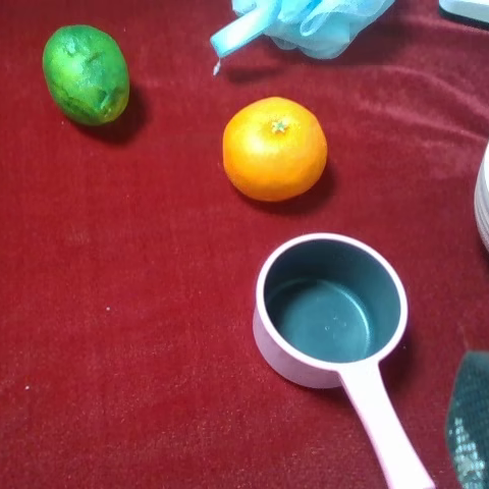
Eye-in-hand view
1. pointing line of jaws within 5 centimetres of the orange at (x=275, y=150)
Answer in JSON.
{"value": false}
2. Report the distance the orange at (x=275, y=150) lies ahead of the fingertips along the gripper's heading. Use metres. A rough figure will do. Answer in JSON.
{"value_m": 0.31}
